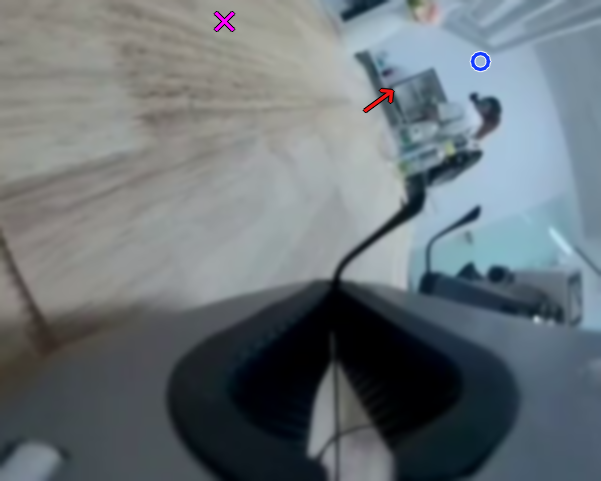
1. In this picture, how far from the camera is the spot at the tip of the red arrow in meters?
roughly 2.64 m
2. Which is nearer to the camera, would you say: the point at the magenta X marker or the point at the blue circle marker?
the point at the magenta X marker
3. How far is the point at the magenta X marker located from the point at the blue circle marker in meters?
roughly 3.81 m
